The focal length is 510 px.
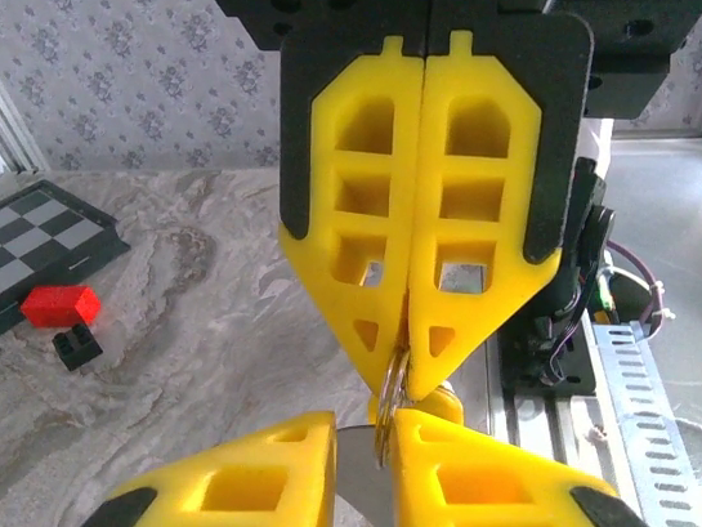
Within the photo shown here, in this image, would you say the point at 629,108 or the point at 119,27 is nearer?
the point at 629,108

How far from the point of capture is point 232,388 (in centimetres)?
42.8

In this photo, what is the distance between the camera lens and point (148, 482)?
0.067 m

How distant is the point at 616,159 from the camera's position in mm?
615

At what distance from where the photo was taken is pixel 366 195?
96 millimetres

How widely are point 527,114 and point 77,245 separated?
557mm

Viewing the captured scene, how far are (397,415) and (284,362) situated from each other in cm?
36.6

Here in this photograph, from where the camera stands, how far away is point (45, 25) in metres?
0.691

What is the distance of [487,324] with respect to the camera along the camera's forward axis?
0.295 ft

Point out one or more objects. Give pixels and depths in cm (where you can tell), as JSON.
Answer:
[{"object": "black block", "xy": [79, 345], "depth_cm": 45.8}, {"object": "keyring", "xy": [387, 401]}, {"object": "red block", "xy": [59, 304], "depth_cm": 48.7}, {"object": "key blade", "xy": [361, 487]}]

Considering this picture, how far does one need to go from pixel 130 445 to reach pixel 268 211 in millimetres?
306

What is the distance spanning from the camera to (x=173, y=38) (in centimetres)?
67.6

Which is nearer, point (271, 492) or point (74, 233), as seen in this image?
point (271, 492)

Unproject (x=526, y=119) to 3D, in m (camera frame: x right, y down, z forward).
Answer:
(0.029, -0.024, 0.081)

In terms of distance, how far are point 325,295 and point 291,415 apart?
0.329 metres

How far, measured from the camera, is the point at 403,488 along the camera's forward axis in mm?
67

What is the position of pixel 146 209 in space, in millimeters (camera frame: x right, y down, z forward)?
(-264, -70, 649)
